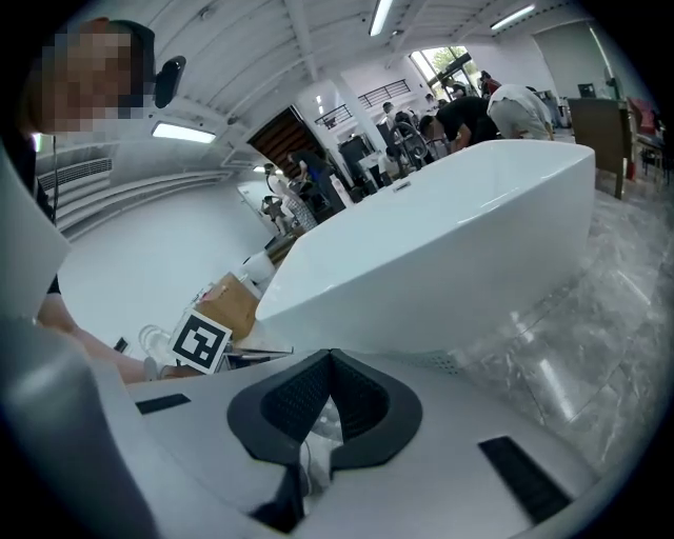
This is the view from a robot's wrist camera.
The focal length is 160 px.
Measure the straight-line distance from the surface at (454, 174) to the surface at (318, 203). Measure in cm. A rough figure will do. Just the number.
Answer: 290
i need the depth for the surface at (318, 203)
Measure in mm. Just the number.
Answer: 3239
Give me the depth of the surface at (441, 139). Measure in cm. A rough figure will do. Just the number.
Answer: 249
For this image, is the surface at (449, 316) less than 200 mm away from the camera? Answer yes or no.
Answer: no
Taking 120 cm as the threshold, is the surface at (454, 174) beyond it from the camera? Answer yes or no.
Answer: no
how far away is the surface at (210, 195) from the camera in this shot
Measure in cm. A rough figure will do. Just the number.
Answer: 280
